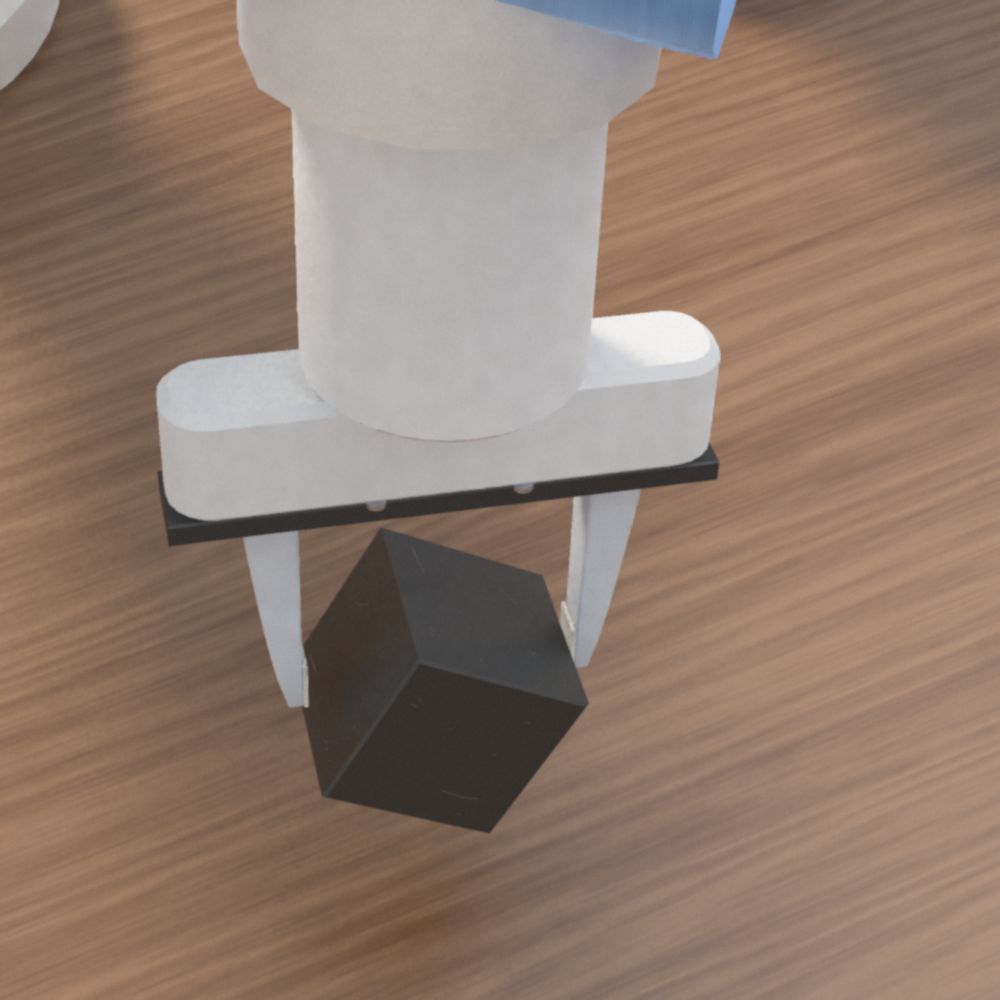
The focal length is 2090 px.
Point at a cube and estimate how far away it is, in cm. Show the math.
Location: (437, 684)
Opposite edges: (404, 814), (480, 557)
Size in the image = sqrt((480 - 404)^2 + (814 - 557)^2) = 268 px
Real size: about 6.7 cm
Distance = focal length * real size / size in the image = 2090 * 6.7 / 268 = 52.2 cm
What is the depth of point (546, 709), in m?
0.504
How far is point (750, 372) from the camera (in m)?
0.696
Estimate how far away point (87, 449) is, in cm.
67.2
